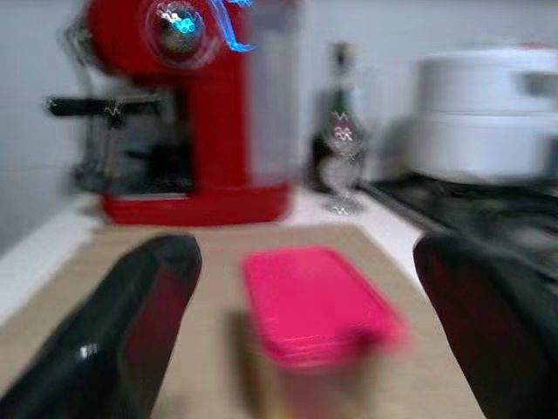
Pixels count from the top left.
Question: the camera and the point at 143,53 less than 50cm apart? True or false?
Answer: True.

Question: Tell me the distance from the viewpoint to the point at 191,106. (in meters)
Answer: Approx. 0.417m.

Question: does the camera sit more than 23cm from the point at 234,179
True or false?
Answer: True.

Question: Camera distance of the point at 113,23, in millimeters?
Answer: Approx. 373mm.

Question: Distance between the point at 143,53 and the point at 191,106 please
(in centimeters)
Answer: Approx. 7.3cm.

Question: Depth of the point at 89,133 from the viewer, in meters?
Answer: Approx. 0.470m.

